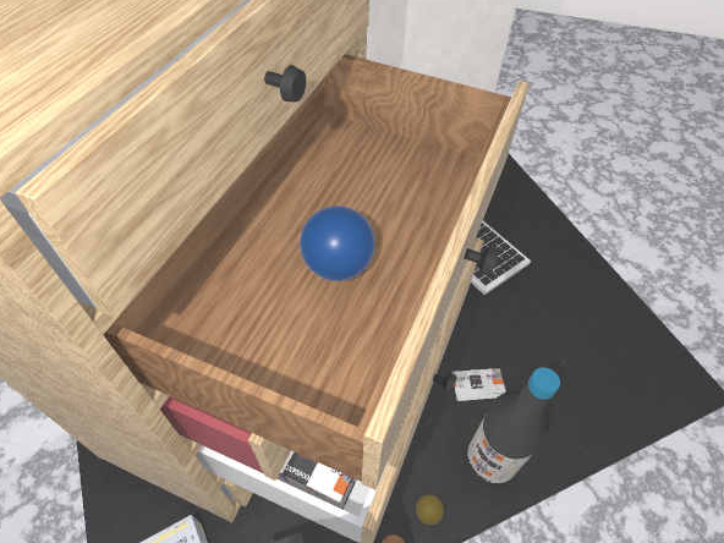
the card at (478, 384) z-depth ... 0.871 m
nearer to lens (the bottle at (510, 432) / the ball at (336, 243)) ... the ball
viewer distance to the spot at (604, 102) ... 2.519 m
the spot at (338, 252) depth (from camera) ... 0.457 m
